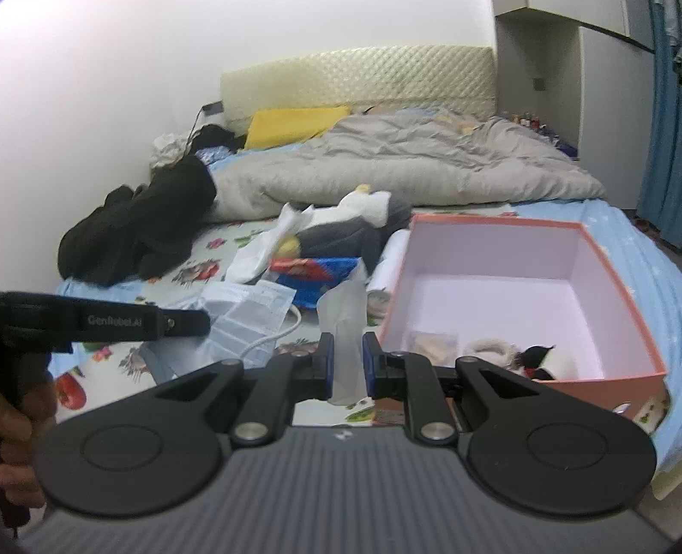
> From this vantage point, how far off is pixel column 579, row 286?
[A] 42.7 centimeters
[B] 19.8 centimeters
A
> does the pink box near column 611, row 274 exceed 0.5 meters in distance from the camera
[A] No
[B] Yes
A
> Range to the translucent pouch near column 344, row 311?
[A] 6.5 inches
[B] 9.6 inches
A
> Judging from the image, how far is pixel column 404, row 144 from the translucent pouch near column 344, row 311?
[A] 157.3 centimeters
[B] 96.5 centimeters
B
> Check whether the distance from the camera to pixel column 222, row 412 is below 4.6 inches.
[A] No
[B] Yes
B
